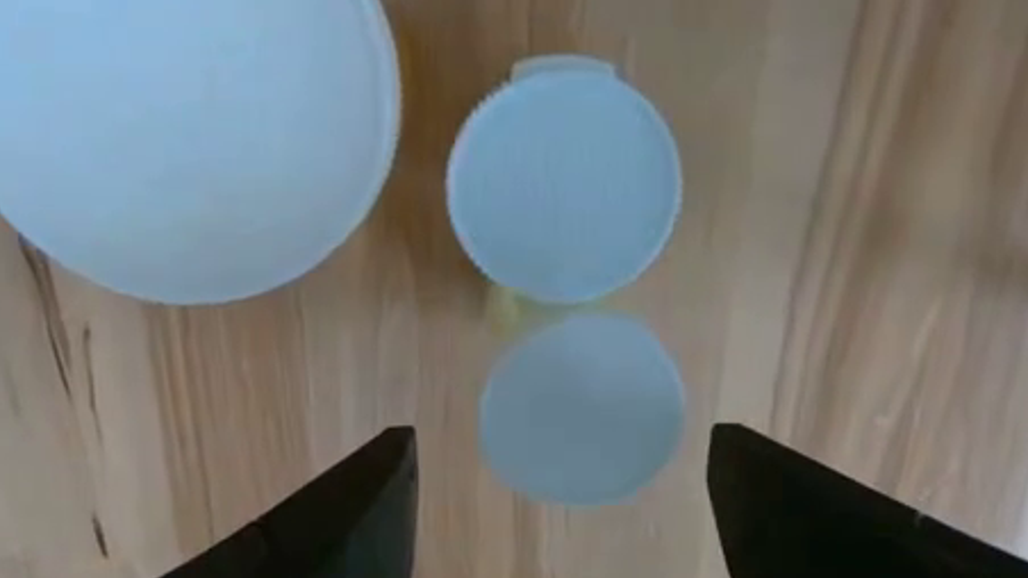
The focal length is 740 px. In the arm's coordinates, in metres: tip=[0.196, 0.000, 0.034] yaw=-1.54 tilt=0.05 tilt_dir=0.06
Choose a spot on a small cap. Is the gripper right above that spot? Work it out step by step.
Small cap: at (583, 406)
Spot straight below the gripper: (579, 453)
Gap right in the picture ≈ -0.002 m
Gap up in the picture ≈ 0.014 m
Picture right, in the arm's axes = (cos(yaw), sin(yaw)) = (cos(-1.54), sin(-1.54)) = (0.031, -1.000)
Picture up, in the arm's axes = (-sin(yaw), cos(yaw)) = (1.000, 0.031)
Move = gap right · picture right + gap up · picture up = -0.002 · (0.031, -1.000) + 0.014 · (1.000, 0.031) = (0.014, 0.002) m
Target = tip + move = (0.196, 0.000) + (0.014, 0.002) = (0.210, 0.002) m
Distance to move = √(0.014² + 0.002²) = 0.014 m
Lined up (within 0.02 m)? 0.014 < 0.02, so yes
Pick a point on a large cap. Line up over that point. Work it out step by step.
Large cap: at (167, 101)
Spot straight below the gripper: (579, 453)
Gap right in the picture ≈ -0.045 m
Gap up in the picture ≈ 0.049 m
Picture right, in the arm's axes = (cos(yaw), sin(yaw)) = (cos(-1.54), sin(-1.54)) = (0.031, -1.000)
Picture up, in the arm's axes = (-sin(yaw), cos(yaw)) = (1.000, 0.031)
Move = gap right · picture right + gap up · picture up = -0.045 · (0.031, -1.000) + 0.049 · (1.000, 0.031) = (0.048, 0.047) m
Target = tip + move = (0.196, 0.000) + (0.048, 0.047) = (0.244, 0.047) m
Distance to move = √(0.048² + 0.047²) = 0.067 m
Lined up before the move (within 0.02 m)? 0.067 ≥ 0.02, so no
